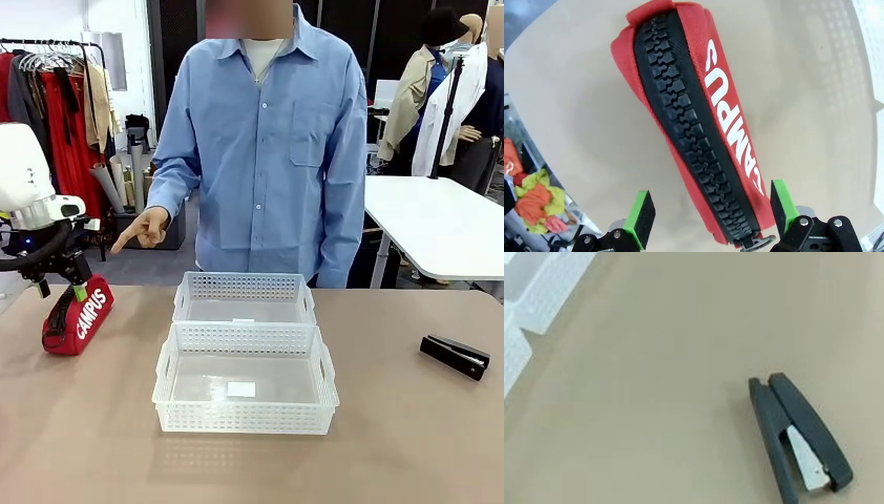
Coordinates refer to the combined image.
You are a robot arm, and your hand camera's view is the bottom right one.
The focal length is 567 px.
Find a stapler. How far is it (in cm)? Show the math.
Position in the image: (796, 444)
Opposite edges: (766, 447), (825, 428)
Span in pixels = sqrt((825 - 766)^2 + (447 - 428)^2) = 62 px
Actual span: about 5.3 cm
Distance from the camera = focal length * actual span / span in pixels = 567 * 5.3 / 62 = 48.5 cm
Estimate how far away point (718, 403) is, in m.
0.521
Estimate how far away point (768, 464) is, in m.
0.481
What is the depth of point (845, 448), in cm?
46.7
